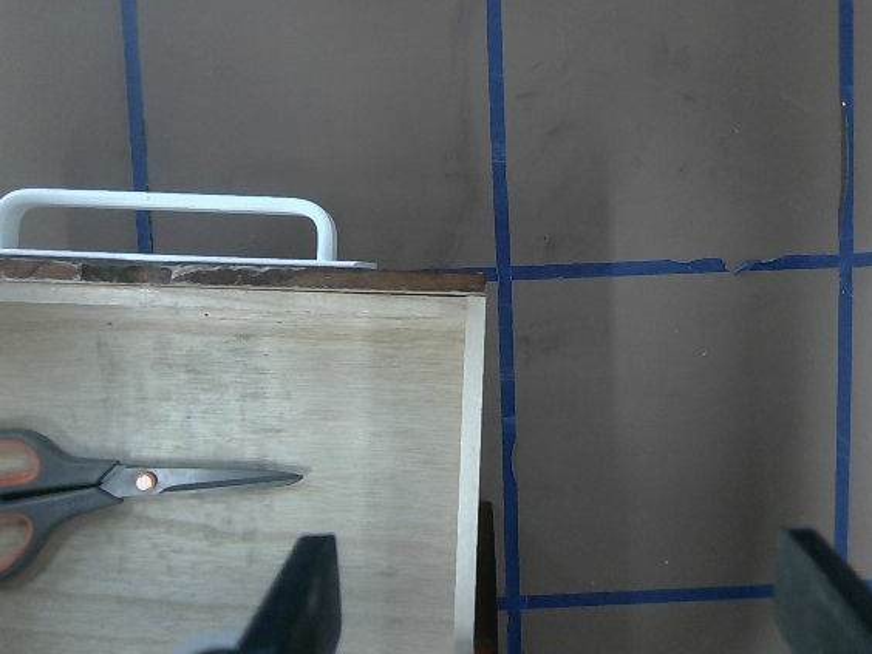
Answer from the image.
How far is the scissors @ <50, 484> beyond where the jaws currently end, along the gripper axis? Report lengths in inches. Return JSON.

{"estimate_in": 7.8}

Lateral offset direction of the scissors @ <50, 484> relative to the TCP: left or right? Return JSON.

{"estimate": "left"}

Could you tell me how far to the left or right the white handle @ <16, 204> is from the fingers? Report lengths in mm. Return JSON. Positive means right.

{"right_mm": -247}

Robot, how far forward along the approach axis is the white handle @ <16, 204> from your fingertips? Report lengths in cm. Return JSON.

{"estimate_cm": 19.5}

